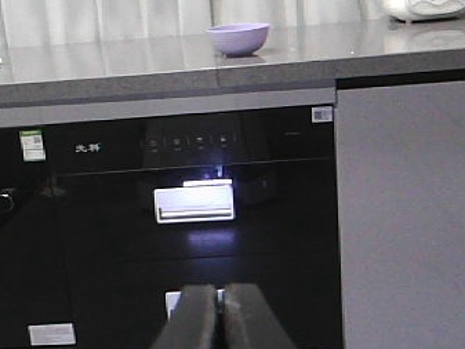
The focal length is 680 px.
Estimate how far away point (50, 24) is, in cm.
197.1
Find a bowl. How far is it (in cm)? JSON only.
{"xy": [236, 40], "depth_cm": 137.8}
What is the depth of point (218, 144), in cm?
136.6
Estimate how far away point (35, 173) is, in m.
1.41
